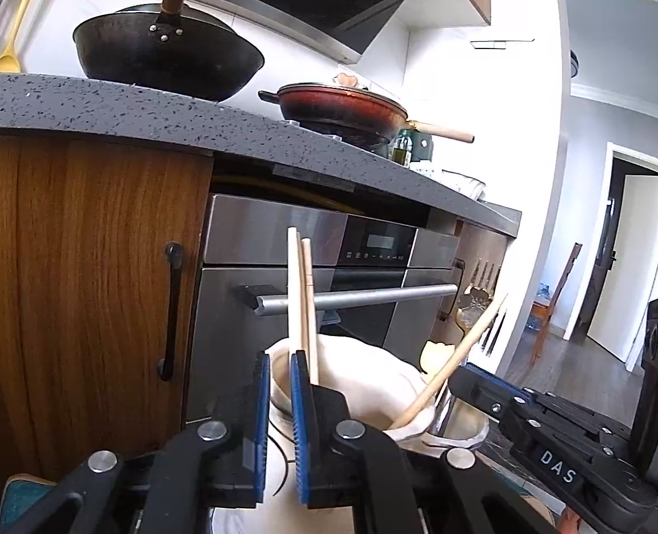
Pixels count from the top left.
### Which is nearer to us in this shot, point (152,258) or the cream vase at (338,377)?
The cream vase at (338,377).

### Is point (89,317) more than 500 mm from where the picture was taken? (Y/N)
N.

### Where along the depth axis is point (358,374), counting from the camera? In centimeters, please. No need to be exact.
18 cm.

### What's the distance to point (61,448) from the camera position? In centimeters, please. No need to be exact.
27 cm.

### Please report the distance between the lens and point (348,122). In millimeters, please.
720 mm.

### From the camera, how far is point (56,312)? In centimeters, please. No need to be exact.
25 cm.

